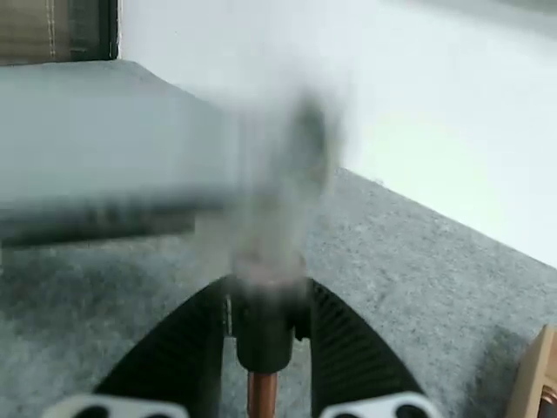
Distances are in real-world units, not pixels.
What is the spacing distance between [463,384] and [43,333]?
26.3cm

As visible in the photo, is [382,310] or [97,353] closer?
[97,353]

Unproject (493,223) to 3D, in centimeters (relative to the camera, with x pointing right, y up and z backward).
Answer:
(22.4, -1.5, -43.2)

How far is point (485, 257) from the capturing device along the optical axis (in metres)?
0.40

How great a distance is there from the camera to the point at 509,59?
1.225 feet

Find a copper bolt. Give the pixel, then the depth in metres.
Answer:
(260,395), 0.128 metres

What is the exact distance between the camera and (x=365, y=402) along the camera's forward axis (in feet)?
0.25

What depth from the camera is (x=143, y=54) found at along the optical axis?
64.9cm

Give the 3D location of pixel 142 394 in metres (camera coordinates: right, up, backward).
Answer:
(-0.028, -0.035, -0.075)

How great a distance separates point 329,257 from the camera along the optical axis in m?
0.35

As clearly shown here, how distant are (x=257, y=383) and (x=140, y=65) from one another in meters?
0.66

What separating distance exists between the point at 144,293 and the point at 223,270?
60 mm

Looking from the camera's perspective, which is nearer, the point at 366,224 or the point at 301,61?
the point at 366,224

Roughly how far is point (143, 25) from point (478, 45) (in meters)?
0.50

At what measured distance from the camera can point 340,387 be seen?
8.2cm

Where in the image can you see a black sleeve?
(264,344)

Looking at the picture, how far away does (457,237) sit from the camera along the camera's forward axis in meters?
0.42

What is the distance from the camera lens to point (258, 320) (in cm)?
11.7

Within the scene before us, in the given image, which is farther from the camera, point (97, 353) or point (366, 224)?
point (366, 224)
